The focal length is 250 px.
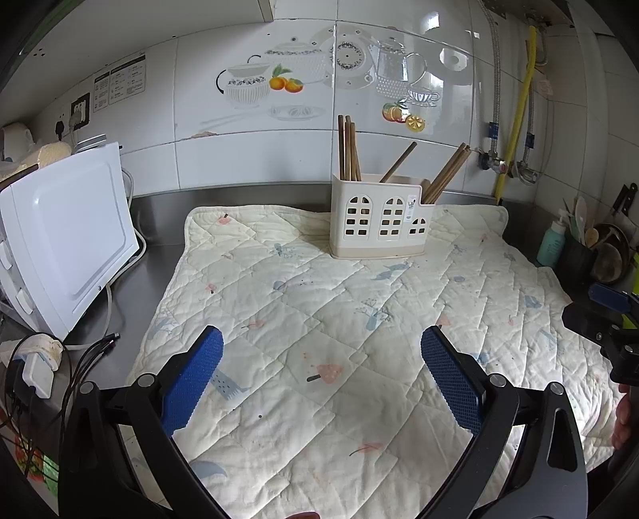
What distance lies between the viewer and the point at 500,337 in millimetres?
265

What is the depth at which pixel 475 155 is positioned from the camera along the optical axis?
47.7cm

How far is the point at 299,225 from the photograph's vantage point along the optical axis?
1.601 feet

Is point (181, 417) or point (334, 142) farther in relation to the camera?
point (334, 142)

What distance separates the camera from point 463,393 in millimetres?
66

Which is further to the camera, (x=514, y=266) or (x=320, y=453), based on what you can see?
(x=514, y=266)

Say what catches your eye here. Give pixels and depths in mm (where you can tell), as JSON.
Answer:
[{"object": "quilted cream mat", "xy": [340, 339], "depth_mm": 277}, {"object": "teal pump bottle", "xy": [552, 243]}, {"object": "charger", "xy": [38, 371]}, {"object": "white house-shaped utensil holder", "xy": [380, 217], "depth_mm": 407}, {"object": "white appliance", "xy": [67, 236]}]

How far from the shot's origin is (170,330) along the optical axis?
266mm

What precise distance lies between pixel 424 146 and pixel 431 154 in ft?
0.09

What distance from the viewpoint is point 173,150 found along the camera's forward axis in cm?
41.3

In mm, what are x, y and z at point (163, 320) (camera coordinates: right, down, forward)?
(-217, 85, 278)

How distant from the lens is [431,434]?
0.550ft

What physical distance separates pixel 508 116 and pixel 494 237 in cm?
33.8

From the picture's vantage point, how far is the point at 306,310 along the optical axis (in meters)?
0.32

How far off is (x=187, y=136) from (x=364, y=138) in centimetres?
36.5

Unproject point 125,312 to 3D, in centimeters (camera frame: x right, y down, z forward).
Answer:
(-32.0, 8.9, 29.9)

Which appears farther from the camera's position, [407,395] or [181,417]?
[407,395]

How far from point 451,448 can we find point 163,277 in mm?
497
